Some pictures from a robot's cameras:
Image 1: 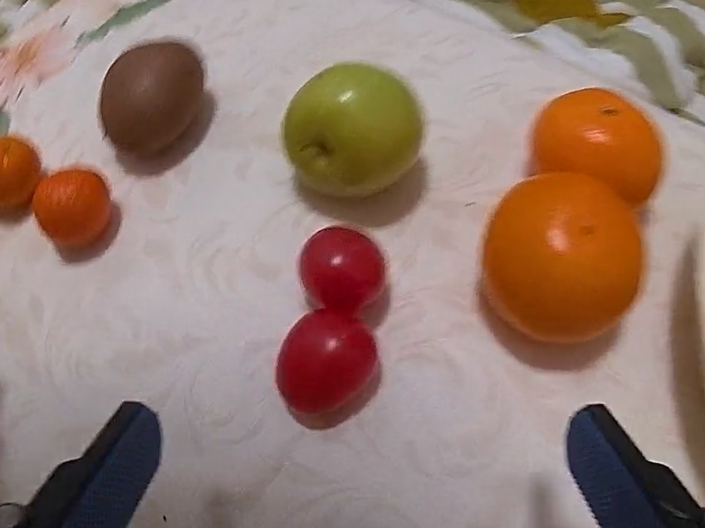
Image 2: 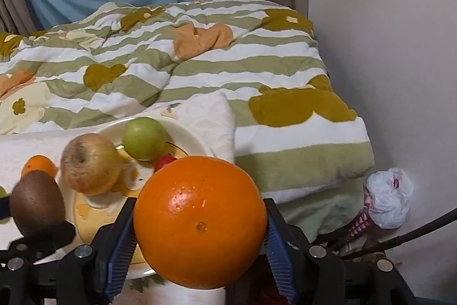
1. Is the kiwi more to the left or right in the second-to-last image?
left
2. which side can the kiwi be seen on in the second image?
left
